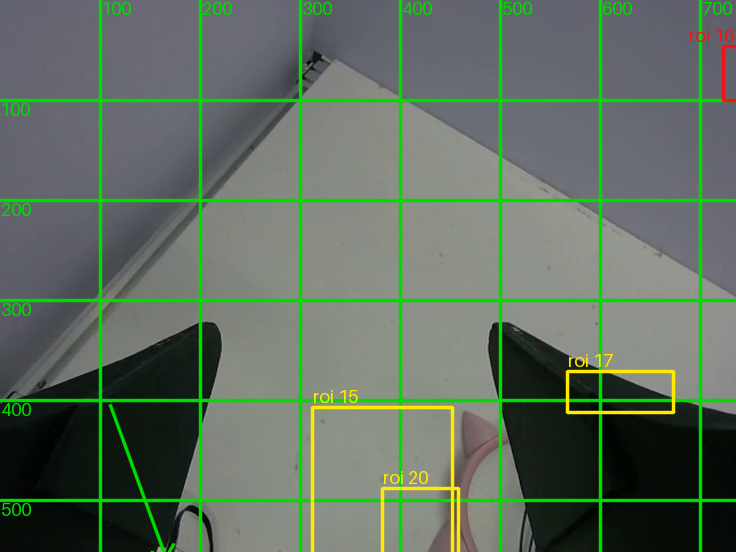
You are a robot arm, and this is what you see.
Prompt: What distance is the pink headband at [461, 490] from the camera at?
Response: 50.7 cm

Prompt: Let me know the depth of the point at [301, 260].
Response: 58.0 cm

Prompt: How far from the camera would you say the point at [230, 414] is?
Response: 48.4 cm

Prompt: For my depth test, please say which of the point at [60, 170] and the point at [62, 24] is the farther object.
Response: the point at [60, 170]

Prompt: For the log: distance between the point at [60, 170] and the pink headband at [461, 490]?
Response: 51.2 cm

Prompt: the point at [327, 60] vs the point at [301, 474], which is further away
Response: the point at [327, 60]

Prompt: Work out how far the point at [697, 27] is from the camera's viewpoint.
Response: 50.9 cm

